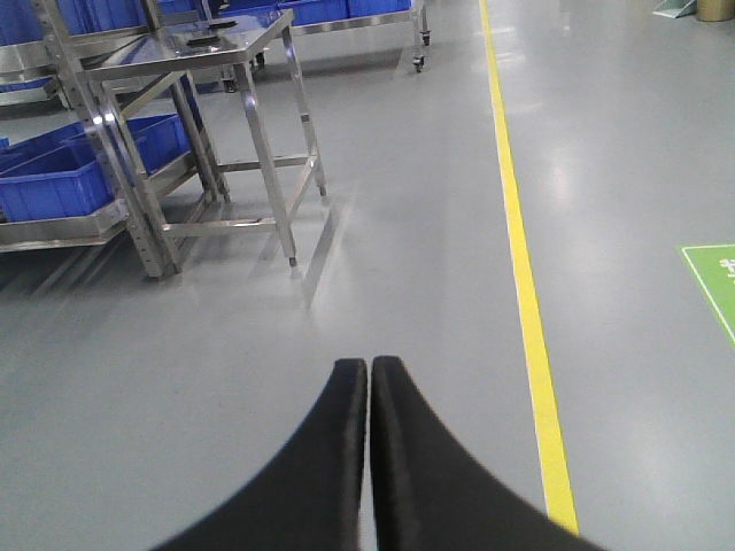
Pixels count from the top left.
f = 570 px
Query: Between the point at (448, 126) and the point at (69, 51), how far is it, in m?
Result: 1.831
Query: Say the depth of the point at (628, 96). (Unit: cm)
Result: 295.5
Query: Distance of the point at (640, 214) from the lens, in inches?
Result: 79.1
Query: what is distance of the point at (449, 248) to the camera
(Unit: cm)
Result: 200.7
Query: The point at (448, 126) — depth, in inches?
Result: 117.4
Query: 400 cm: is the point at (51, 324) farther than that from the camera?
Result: no
